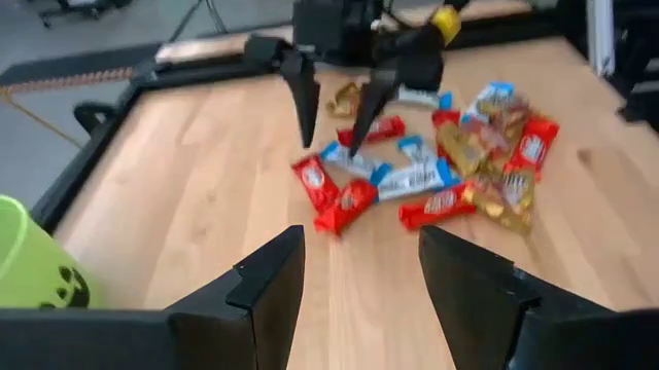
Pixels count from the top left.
> I'd like the distance from the camera to the green bucket at [31, 262].
A. 45 centimeters B. 136 centimeters C. 26 centimeters D. 78 centimeters
C
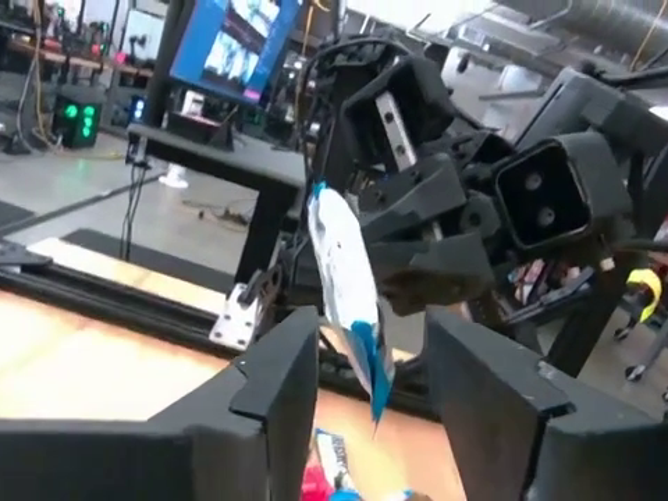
> I'd like the distance from the camera to point [205, 235].
A. 345 centimeters B. 98 centimeters C. 184 centimeters
A
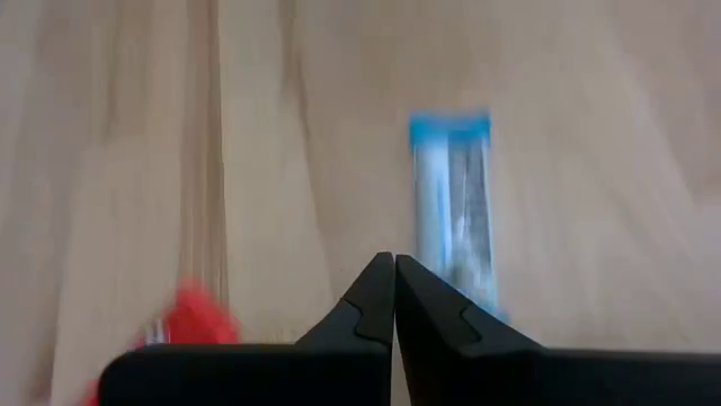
> I'd like the distance from the camera to the bar at [453, 203].
A. 29 centimeters B. 57 centimeters C. 15 centimeters
C
